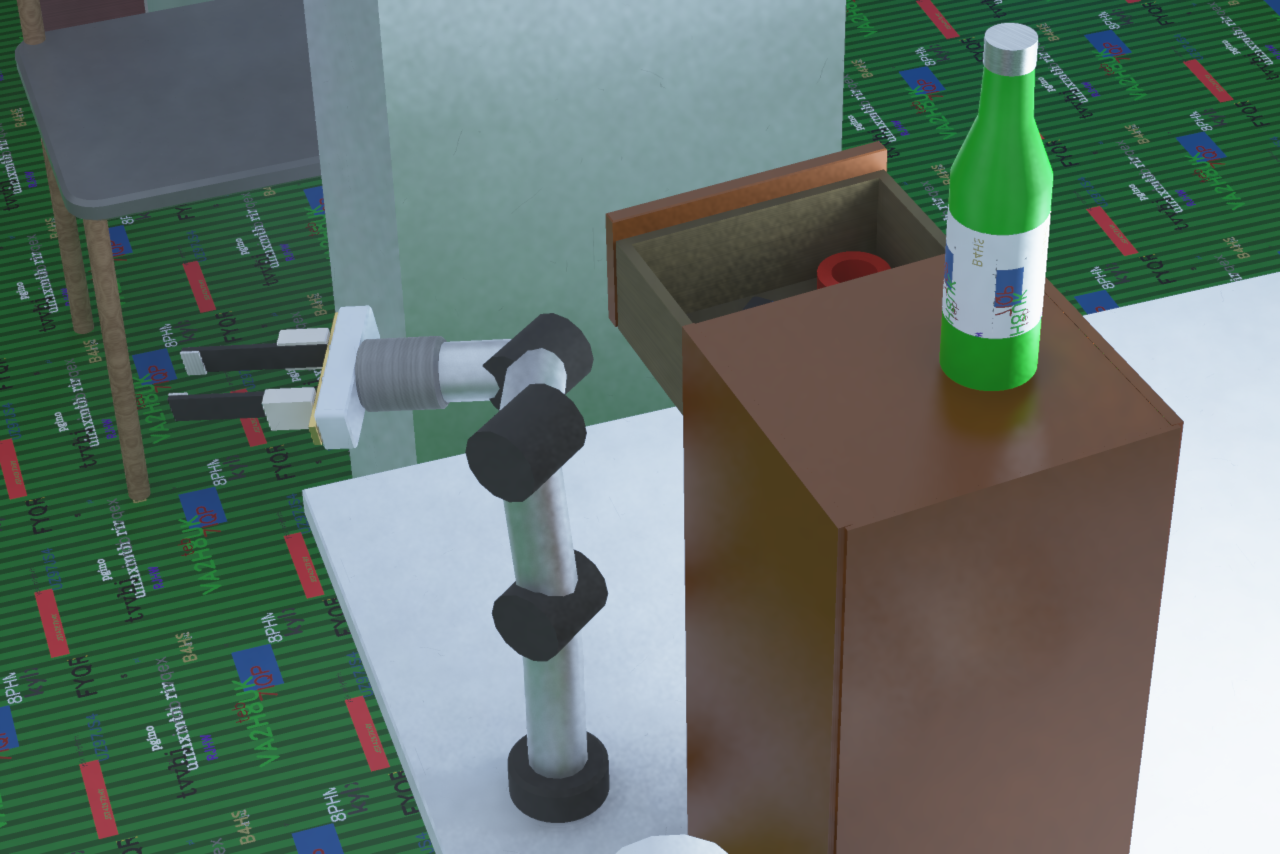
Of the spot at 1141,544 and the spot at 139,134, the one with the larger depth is the spot at 139,134.
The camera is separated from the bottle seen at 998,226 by 169 cm.
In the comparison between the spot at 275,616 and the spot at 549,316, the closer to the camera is the spot at 549,316.
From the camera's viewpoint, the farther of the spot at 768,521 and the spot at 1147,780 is the spot at 1147,780.
